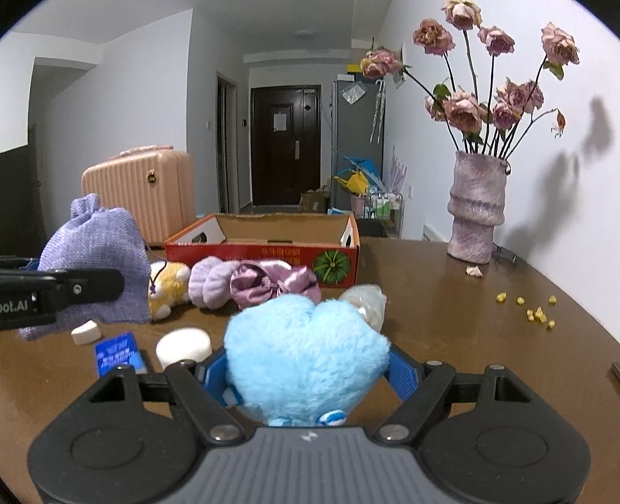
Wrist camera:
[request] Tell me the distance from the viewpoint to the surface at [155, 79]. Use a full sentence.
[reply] The range from the camera to the surface at [155, 79] is 217.4 centimetres.
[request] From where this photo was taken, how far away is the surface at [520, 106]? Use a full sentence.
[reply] The surface at [520, 106] lies at roughly 35.0 centimetres from the camera.
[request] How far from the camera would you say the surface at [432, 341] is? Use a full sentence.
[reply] Relative to the camera, the surface at [432, 341] sits at a depth of 33.8 centimetres.
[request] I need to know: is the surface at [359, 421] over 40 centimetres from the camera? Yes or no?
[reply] No.
